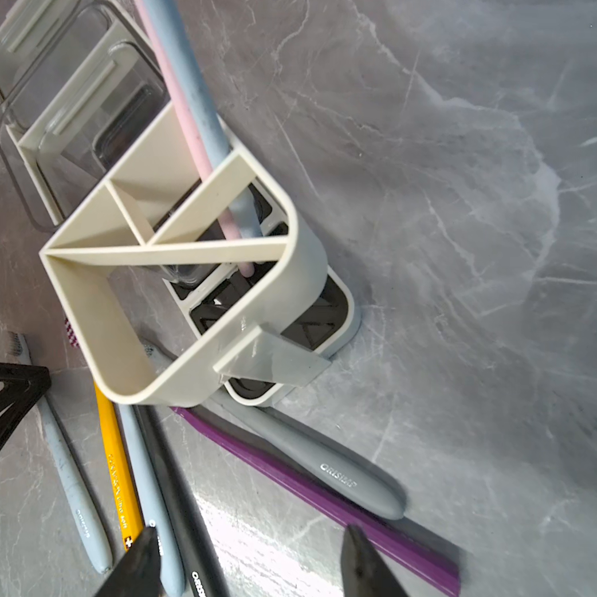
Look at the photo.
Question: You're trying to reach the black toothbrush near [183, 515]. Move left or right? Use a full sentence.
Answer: The black toothbrush near [183, 515] is positioned to the gripper's left.

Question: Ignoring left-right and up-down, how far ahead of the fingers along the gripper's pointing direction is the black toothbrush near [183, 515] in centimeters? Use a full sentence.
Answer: The remaining forward travel before the fingers are even with the black toothbrush near [183, 515] is 9.2 cm.

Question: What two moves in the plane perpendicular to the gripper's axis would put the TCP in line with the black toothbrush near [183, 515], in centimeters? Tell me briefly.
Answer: It's 4.1 cm left and 10.3 cm down.

